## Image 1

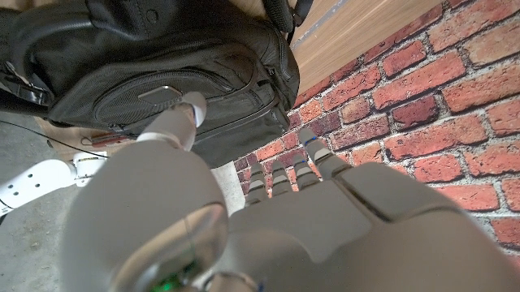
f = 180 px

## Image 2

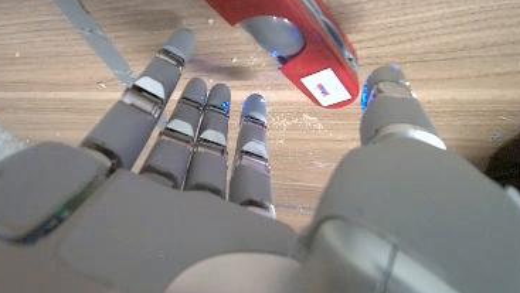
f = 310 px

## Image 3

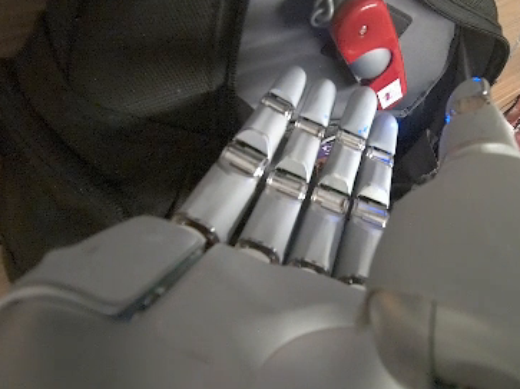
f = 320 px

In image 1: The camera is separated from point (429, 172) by 17.7 in.
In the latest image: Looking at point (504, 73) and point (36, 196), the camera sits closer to point (36, 196).
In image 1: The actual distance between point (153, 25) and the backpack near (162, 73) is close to 1.8 in.
